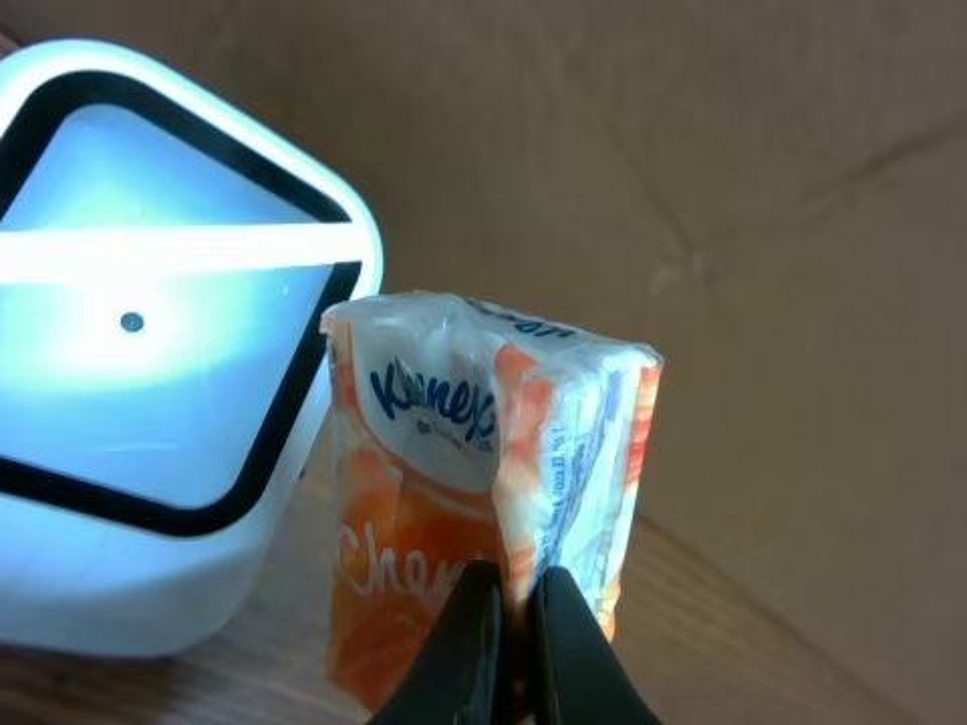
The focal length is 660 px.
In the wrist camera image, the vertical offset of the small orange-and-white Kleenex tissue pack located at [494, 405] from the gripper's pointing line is 3 centimeters up.
